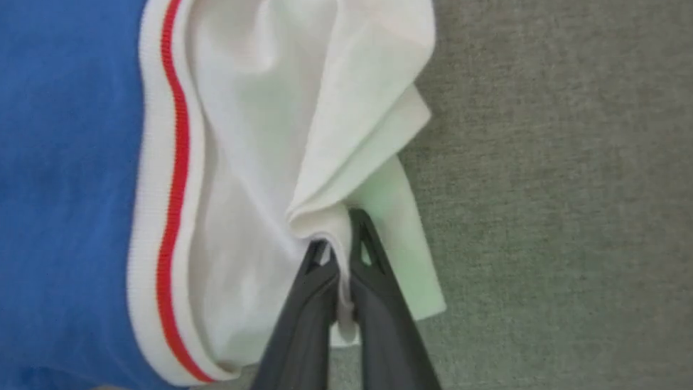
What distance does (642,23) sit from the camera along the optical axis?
116mm

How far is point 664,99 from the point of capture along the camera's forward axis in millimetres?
117

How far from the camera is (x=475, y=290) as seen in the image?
0.11 meters

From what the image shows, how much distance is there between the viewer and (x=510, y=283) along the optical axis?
0.372 feet

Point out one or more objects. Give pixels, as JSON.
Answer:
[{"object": "sleeve", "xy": [291, 98]}]
